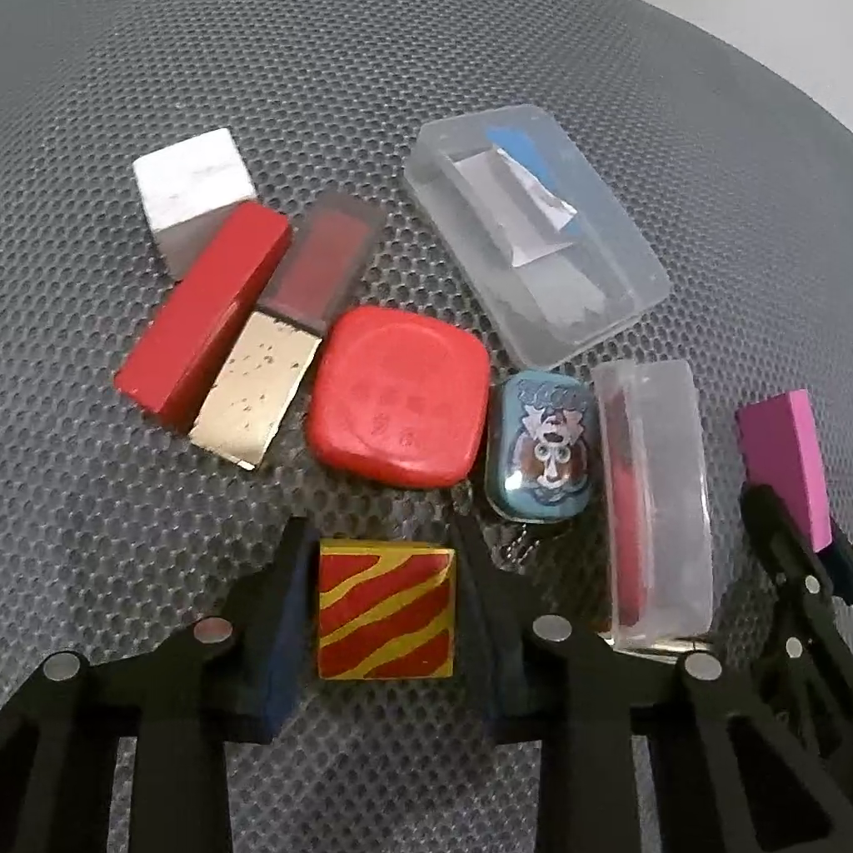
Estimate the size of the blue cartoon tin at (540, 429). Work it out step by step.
True span ≈ 4.8 cm
Edge pixels: (537, 524), (543, 371)
Span in the image = √((543 − 537)² + (524 − 371)²) = 153 px
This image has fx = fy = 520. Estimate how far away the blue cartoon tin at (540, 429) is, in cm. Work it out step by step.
Depth = focal length × true span / span in the image = 520 × 4.8 / 153 = 16.3 cm
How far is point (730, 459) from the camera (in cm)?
18.5
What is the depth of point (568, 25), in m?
0.24
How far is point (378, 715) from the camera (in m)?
0.14
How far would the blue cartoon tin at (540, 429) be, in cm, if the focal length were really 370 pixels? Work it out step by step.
Depth = focal length × true span / span in the image = 370 × 4.8 / 153 = 11.6 cm
